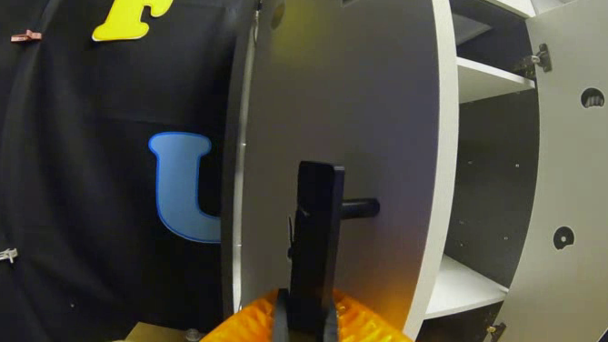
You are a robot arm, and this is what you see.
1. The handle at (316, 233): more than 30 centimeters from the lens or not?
No.
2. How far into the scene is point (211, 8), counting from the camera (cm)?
63.9
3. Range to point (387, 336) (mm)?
88
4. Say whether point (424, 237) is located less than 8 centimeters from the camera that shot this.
No.
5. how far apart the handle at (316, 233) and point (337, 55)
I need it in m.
0.120
